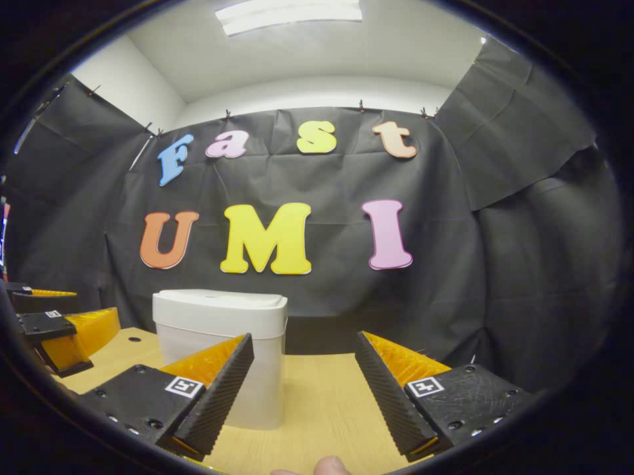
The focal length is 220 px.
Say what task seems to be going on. A gripper with open jaws seems to be approaching a white container on a table, though the exact task isn't clear.
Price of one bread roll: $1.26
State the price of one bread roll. One bread roll costs $1.26.
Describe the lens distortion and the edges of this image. It is a wide fisheye view with curved distortion and dark, rounded edges.
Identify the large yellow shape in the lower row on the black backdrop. It is a letter M.
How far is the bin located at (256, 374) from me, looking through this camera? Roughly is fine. Looks like 22 centimetres.
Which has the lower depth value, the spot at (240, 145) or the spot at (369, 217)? I'd say the spot at (369, 217).
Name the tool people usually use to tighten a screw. A screwdriver
